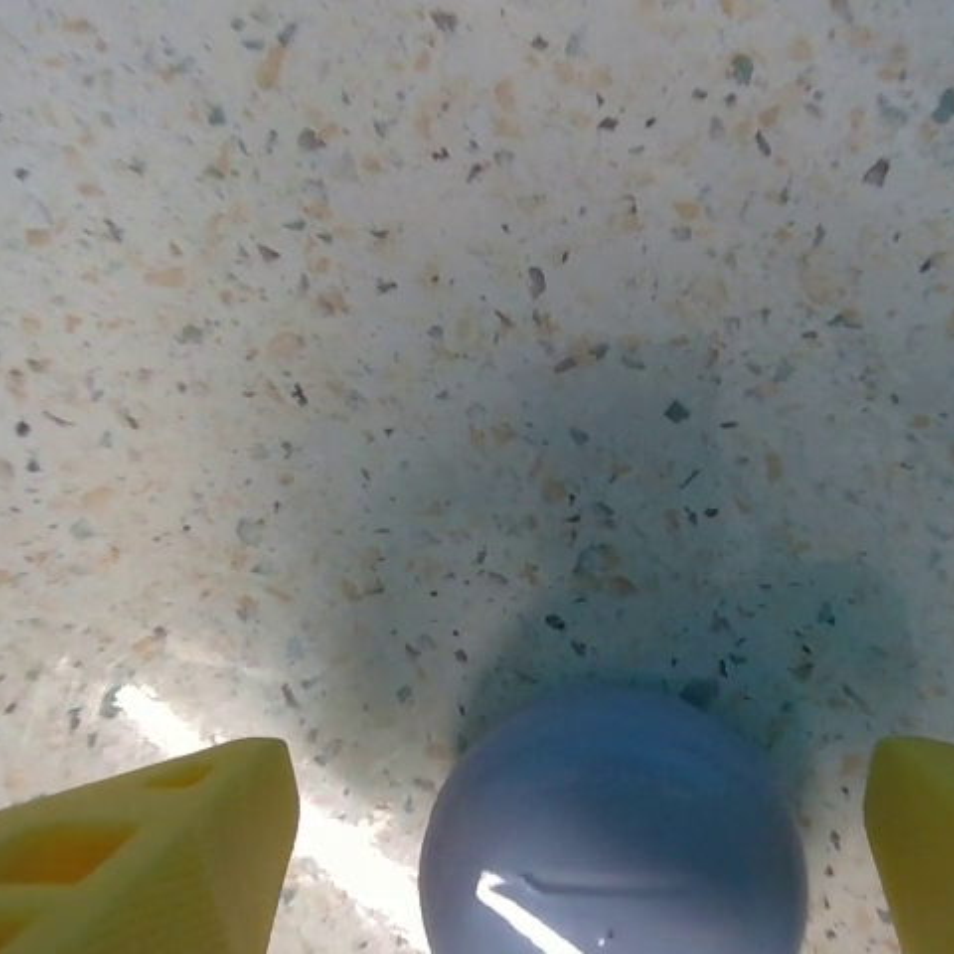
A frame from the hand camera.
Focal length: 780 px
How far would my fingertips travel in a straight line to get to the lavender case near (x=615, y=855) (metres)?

roughly 0.010 m

